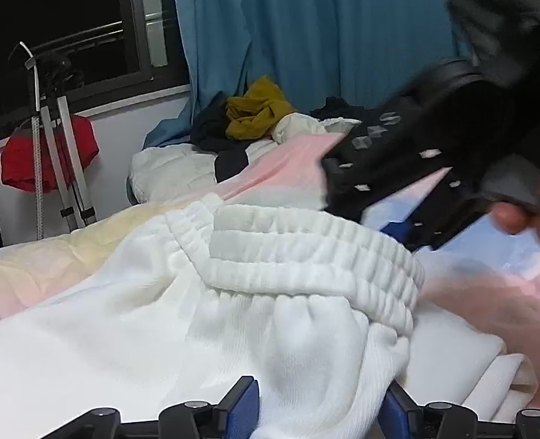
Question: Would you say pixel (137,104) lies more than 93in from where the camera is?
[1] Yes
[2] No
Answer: 2

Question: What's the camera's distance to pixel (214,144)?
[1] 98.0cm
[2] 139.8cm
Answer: 2

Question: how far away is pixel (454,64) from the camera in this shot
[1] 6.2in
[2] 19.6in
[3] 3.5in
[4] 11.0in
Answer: 1

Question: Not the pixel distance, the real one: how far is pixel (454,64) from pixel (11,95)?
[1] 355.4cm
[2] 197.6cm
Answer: 2

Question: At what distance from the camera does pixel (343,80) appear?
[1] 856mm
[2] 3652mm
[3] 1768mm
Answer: 3

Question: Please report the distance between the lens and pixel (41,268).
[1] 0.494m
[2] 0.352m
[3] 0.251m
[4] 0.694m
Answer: 1

